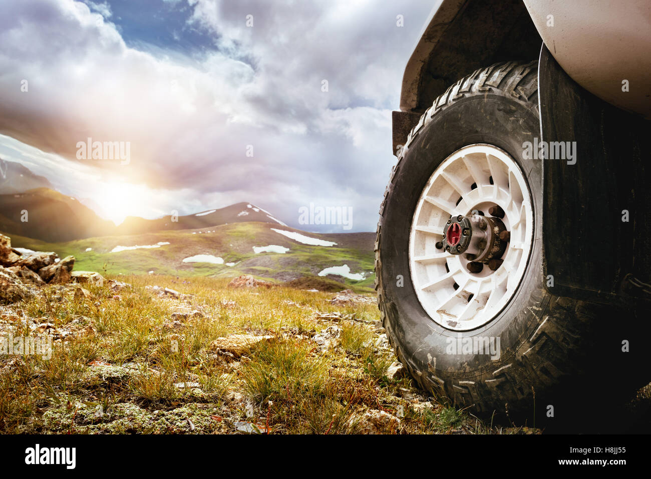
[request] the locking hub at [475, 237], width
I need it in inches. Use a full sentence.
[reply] The true width of the locking hub at [475, 237] is 5.8 inches.
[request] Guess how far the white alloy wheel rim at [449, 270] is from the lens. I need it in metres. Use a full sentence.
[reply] The distance from the camera to the white alloy wheel rim at [449, 270] is 0.989 metres.
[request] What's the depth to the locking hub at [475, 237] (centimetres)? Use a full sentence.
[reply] Along the camera's viewing axis, the locking hub at [475, 237] is 87.0 centimetres out.
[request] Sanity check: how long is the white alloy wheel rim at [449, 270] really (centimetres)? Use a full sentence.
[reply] At its longest, the white alloy wheel rim at [449, 270] measures roughly 44.9 centimetres.
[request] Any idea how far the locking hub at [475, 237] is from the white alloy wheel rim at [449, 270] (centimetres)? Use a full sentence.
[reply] The real-world distance between the locking hub at [475, 237] and the white alloy wheel rim at [449, 270] is approximately 14.7 centimetres.
